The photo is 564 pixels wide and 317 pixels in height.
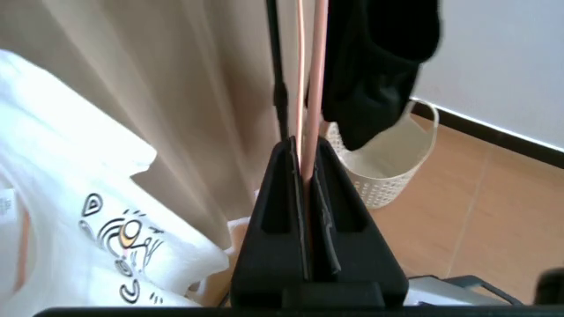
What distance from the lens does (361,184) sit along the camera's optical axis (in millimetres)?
1113

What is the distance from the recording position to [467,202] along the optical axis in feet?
4.393

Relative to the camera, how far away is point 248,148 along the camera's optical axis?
986mm

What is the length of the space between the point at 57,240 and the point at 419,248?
4.239ft

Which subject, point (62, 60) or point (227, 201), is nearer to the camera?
point (62, 60)

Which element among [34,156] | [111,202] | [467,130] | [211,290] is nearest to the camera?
[34,156]

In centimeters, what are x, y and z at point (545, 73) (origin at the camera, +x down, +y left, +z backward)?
(-35.3, -109.7, -116.2)

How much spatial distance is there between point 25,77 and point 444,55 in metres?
1.513

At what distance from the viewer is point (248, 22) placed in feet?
2.209

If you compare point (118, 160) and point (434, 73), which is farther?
point (434, 73)

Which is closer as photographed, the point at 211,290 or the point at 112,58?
the point at 112,58

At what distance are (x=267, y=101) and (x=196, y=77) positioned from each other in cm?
32.0

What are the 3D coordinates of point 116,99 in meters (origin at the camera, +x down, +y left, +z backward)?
(-0.099, 0.265, -0.472)

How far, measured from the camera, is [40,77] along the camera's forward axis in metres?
0.341

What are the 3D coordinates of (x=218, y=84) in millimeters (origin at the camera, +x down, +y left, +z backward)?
(-187, 145, -709)

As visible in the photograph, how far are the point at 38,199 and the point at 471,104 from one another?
1.693 m

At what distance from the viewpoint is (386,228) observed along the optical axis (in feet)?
4.226

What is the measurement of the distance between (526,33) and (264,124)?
1080 mm

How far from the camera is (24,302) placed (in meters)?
0.230

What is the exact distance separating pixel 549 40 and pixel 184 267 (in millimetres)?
1490

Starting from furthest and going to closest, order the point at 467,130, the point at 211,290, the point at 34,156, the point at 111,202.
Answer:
the point at 467,130
the point at 211,290
the point at 111,202
the point at 34,156

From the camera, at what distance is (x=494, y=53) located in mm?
1208

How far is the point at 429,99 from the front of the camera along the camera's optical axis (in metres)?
1.526
